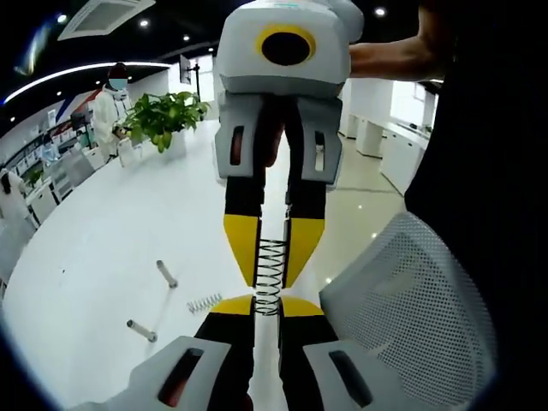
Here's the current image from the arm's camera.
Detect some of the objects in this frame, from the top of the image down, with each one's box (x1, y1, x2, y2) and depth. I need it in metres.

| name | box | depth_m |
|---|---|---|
| green potted plant | [124, 92, 209, 153] | 0.540 |
| white cabinet | [340, 114, 359, 139] | 3.860 |
| white cabinet | [356, 117, 384, 158] | 2.852 |
| white cabinet | [380, 131, 427, 195] | 1.817 |
| metal cylindrical rod | [157, 260, 178, 289] | 0.240 |
| silver metal spring | [187, 294, 223, 314] | 0.229 |
| metal cylindrical rod | [127, 319, 158, 342] | 0.162 |

